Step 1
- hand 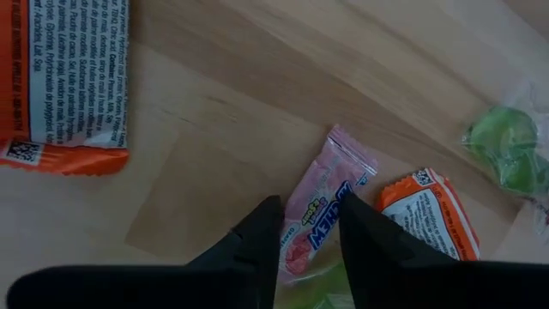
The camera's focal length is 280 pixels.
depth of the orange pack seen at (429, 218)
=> The orange pack seen at (429, 218) has a depth from the camera of 4.3in.
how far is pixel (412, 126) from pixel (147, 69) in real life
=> distance from pixel (147, 69) to pixel (412, 126) is roughly 4.1in
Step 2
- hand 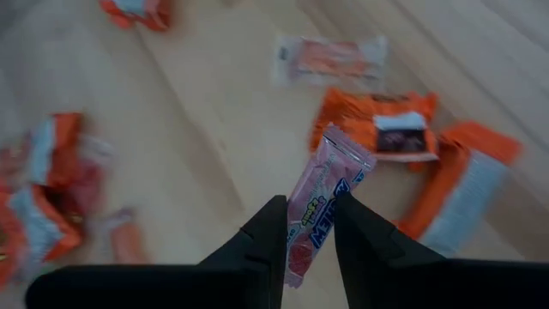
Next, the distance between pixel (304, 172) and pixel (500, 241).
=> The distance separating pixel (304, 172) and pixel (500, 241) is roughly 4.8in.
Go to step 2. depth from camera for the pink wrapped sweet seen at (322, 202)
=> The camera is separated from the pink wrapped sweet seen at (322, 202) by 4.3in.
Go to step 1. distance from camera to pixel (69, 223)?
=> The camera is separated from pixel (69, 223) by 3.9in.
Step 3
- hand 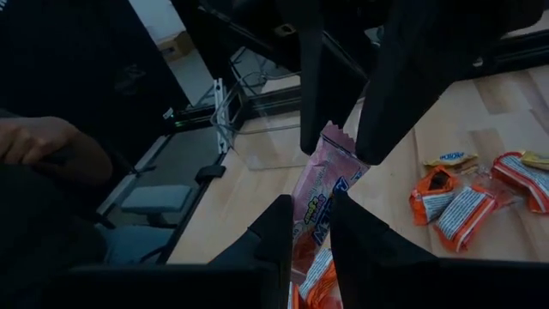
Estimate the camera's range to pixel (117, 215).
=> From where the picture was taken, pixel (117, 215) is about 82.2in away.
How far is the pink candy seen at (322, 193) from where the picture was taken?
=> Measured from the camera, the pink candy seen at (322, 193) is 4.3in away.
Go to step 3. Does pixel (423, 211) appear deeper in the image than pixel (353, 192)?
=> nope
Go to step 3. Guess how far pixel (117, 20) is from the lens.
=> The camera sees pixel (117, 20) at a depth of 97.1in.
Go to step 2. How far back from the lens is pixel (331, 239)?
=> The scene depth at pixel (331, 239) is 6.7in.
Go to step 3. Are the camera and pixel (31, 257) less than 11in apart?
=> nope
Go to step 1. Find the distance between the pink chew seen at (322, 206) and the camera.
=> The pink chew seen at (322, 206) appears at a camera distance of 4.4in.
